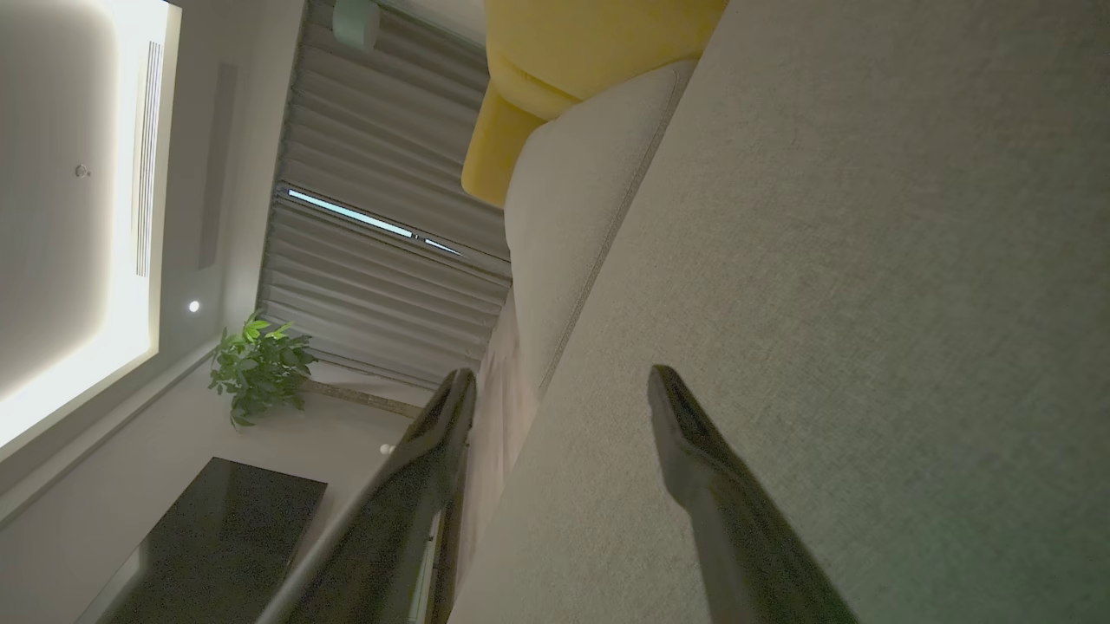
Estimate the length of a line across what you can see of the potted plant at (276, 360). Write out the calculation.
Real size ≈ 76.4 cm
Endpoints: (221, 395), (309, 340)
Size in the image = √((309 − 221)² + (395 − 340)²) = 104 px
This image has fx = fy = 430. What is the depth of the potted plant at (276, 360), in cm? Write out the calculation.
Depth = focal length × real size ÷ size in the image = 430 × 76.4 ÷ 104 = 315.9 cm
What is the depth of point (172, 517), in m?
2.22
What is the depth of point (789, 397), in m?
0.17
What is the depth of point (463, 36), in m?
2.93
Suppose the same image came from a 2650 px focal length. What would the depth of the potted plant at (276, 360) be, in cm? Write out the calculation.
Depth = focal length × real size ÷ size in the image = 2650 × 76.4 ÷ 104 = 1946.7 cm
